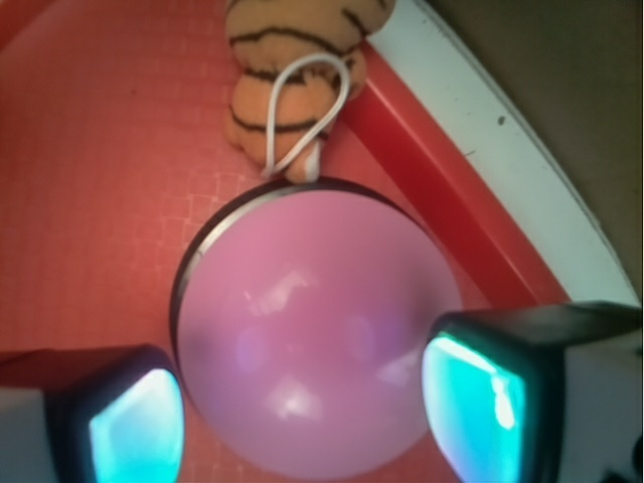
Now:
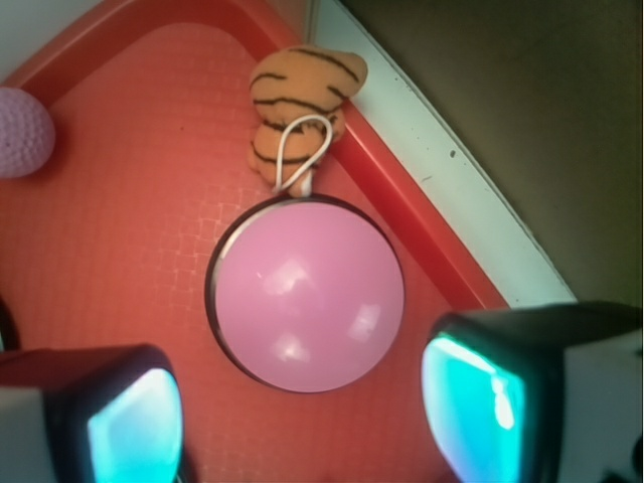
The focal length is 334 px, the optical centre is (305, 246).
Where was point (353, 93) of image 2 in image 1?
[377, 26]
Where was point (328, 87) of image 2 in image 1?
[343, 10]
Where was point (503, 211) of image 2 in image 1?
[564, 196]
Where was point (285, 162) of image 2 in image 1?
[279, 130]
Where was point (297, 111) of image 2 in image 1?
[295, 47]
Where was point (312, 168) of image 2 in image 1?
[320, 138]
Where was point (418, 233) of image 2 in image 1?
[467, 230]
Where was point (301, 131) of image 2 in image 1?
[302, 81]
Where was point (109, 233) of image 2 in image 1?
[40, 242]
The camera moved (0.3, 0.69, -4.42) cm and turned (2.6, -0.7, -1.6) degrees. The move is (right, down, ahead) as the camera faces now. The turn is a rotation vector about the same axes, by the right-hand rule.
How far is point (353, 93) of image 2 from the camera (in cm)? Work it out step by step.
In image 1: (377, 26)
Lens distortion: too large to triangulate
Depth ≈ 13.5 cm
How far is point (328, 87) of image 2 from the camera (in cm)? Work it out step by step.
In image 1: (343, 10)
Lens distortion: too large to triangulate
Depth ≈ 12.3 cm
